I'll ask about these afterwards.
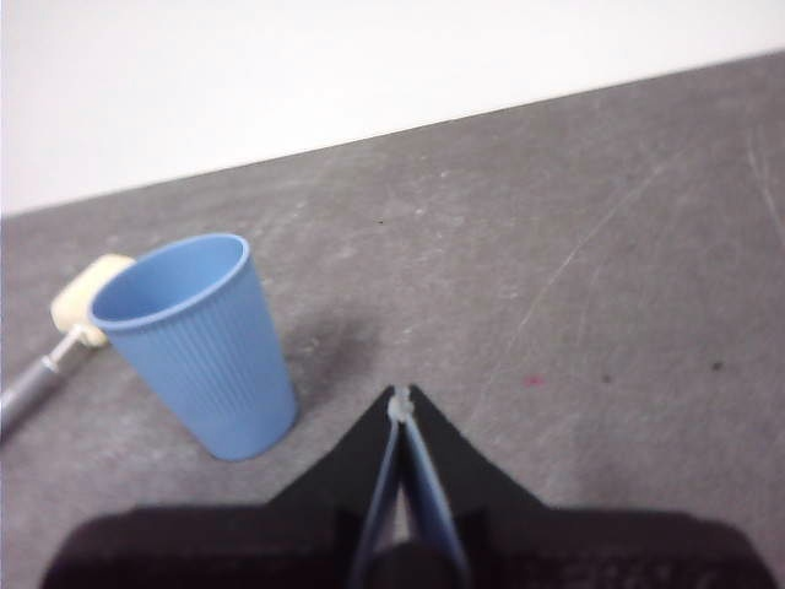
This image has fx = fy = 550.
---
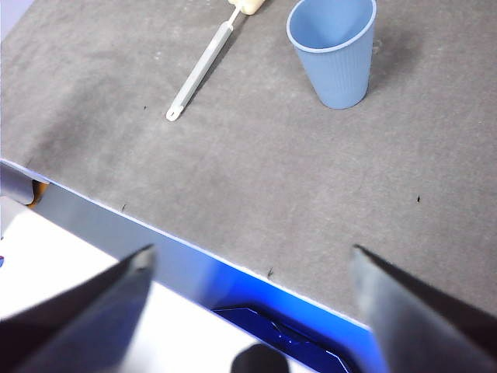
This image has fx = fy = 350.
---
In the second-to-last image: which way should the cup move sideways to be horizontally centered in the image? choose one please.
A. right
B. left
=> A
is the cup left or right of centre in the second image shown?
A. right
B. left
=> A
